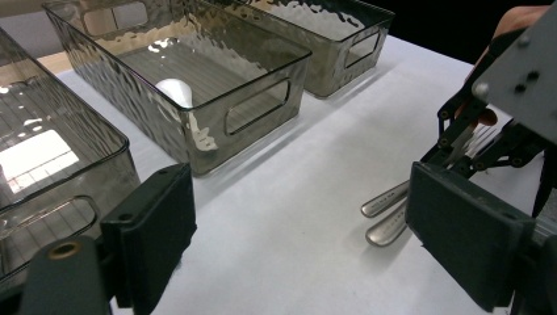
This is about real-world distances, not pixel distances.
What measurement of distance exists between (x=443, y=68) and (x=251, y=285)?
0.449 m

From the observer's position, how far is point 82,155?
0.258 metres

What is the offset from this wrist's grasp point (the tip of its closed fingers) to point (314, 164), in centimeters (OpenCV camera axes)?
(2.6, -0.1, 16.8)

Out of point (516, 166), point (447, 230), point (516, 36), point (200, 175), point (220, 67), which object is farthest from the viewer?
point (220, 67)

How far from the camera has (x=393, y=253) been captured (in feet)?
0.726

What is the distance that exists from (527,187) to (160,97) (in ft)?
1.170

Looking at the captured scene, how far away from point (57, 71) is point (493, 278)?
1.490 feet

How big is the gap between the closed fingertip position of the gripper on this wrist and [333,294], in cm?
12.3

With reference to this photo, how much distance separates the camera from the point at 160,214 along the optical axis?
2.85 inches

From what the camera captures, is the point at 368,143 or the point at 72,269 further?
the point at 368,143

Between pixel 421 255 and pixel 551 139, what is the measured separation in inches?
4.76

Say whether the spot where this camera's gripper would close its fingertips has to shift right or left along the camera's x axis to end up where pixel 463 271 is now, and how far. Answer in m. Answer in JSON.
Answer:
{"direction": "right", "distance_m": 0.036}

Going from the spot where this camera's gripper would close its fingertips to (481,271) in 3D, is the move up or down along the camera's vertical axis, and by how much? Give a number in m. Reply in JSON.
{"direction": "down", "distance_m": 0.019}

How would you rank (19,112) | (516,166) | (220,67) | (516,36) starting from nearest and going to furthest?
(516,36)
(516,166)
(19,112)
(220,67)

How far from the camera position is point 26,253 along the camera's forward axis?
15.8 cm

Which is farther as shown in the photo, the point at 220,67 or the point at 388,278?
the point at 220,67

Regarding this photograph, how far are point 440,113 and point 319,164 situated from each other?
0.372ft

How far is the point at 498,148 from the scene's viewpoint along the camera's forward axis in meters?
0.205

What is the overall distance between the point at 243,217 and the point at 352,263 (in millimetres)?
91

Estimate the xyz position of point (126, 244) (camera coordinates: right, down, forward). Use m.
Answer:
(-0.033, 0.019, 0.062)

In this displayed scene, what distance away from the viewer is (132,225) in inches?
2.45

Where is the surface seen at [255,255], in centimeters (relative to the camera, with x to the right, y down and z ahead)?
(-1.7, 7.2, 21.1)

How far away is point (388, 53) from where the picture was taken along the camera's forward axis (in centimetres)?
47.6

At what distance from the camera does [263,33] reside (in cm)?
31.4

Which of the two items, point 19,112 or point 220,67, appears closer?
point 19,112

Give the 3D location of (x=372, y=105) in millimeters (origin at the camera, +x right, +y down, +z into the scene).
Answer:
(120, -67, 364)

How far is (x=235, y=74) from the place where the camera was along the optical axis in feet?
1.250
